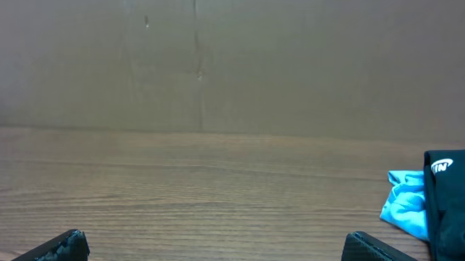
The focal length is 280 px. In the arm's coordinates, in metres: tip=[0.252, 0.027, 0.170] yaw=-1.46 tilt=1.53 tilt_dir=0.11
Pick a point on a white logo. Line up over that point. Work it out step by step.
White logo: pixel (440, 165)
Where the gripper would land: below the image
Gap right in the image ≈ 0.289 m
Gap up in the image ≈ 0.235 m
Image right, in the arm's axes = (cos(yaw), sin(yaw)) = (cos(-1.46), sin(-1.46)) = (0.111, -0.994)
Image up, in the arm's axes = (-sin(yaw), cos(yaw)) = (0.994, 0.111)
Move = gap right * image right + gap up * image up = 0.289 * (0.111, -0.994) + 0.235 * (0.994, 0.111) = (0.266, -0.261) m
Goal = tip + move = (0.252, 0.027) + (0.266, -0.261) = (0.518, -0.234) m
Length of the move = sqrt(0.266^2 + (-0.261)^2) = 0.373 m
Lined up to begin with (within 0.02 m)? 0.373 >= 0.02, so no
